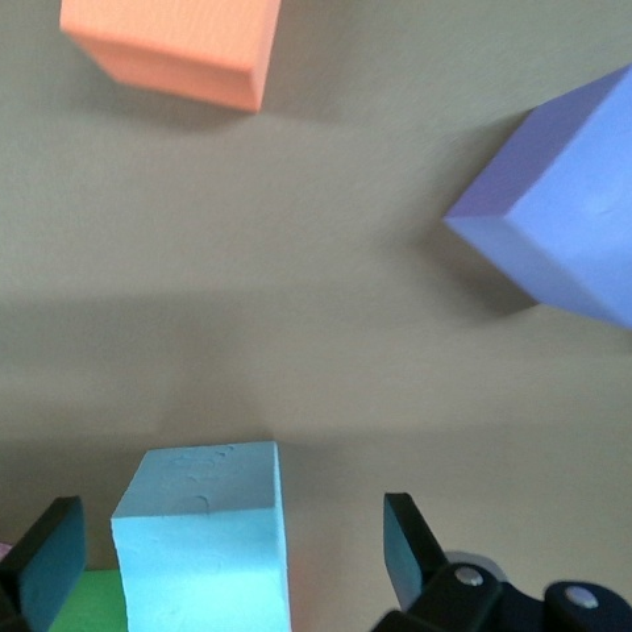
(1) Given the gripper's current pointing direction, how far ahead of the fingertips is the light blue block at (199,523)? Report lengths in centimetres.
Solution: 1.3 centimetres.
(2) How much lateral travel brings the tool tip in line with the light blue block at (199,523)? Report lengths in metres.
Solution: Left 0.013 metres.
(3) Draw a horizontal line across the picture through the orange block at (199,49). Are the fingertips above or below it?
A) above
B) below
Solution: B)
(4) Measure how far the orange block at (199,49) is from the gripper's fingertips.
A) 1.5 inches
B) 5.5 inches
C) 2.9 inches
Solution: B)
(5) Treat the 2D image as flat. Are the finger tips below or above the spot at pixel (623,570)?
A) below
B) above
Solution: B)
